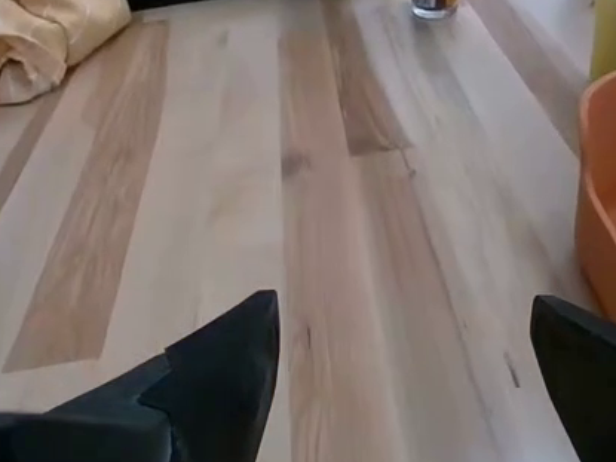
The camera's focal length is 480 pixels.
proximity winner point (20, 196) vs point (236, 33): point (20, 196)
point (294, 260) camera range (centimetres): 24.8
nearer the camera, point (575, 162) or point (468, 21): point (575, 162)
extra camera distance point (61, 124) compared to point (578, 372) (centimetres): 29.2
